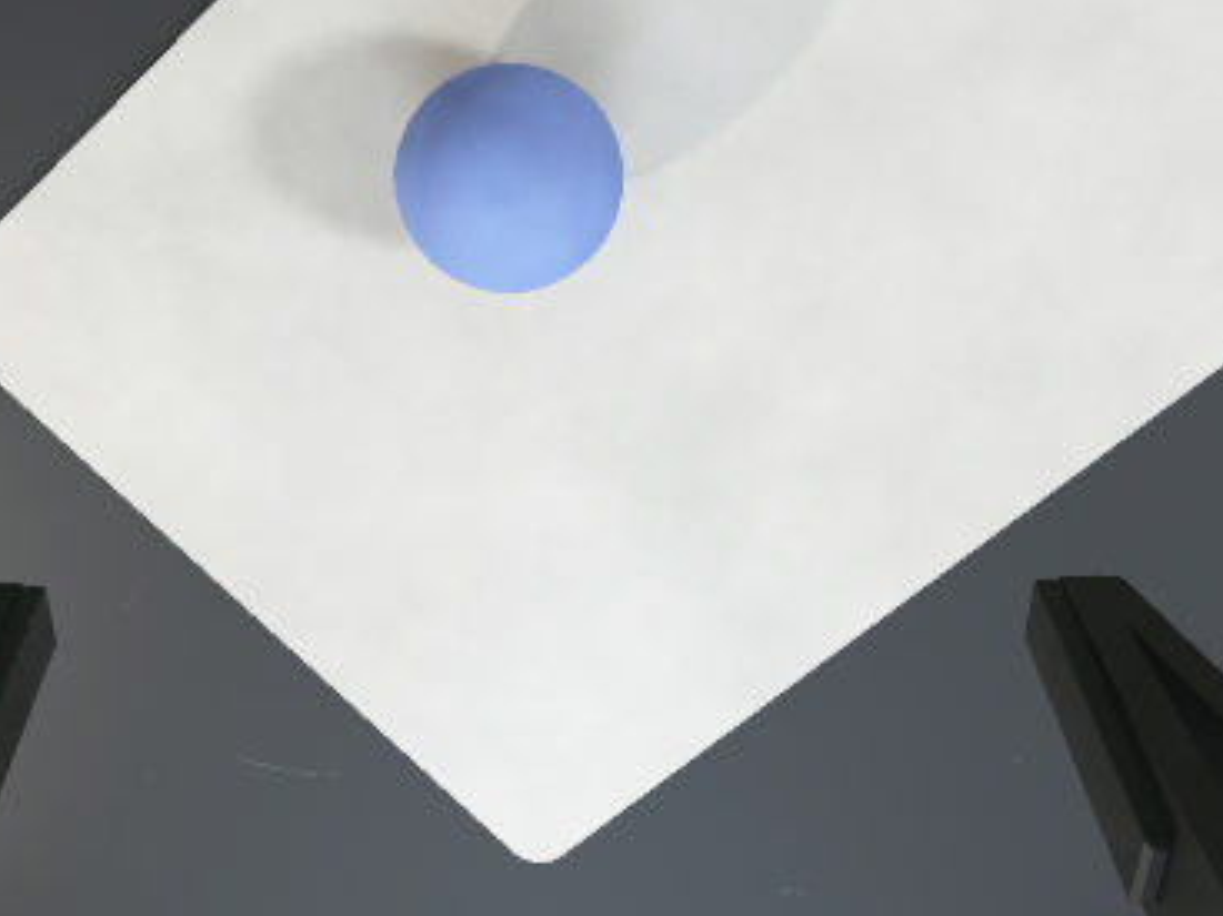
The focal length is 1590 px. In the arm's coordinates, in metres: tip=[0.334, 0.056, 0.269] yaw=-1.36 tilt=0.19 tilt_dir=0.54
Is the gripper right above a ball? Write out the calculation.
Ball: at (508, 178)
Going straight down, the gripper lands at: (609, 5)
Gap right in the picture ≈ -0.022 m
Gap up in the picture ≈ -0.030 m
Picture right, in the arm's axes = (cos(yaw), sin(yaw)) = (cos(-1.36), sin(-1.36)) = (0.209, -0.978)
Picture up, in the arm's axes = (-sin(yaw), cos(yaw)) = (0.978, 0.209)
Move = gap right × picture right + gap up × picture up = -0.022 × (0.209, -0.978) + (-0.030) × (0.978, 0.209) = (-0.034, 0.015) m
Target = tip + move = (0.334, 0.056) + (-0.034, 0.015) = (0.300, 0.071) m
Distance to move = √((-0.034)² + 0.015²) = 0.037 m
Lined up (within 0.02 m)? 0.037 ≥ 0.02, so no
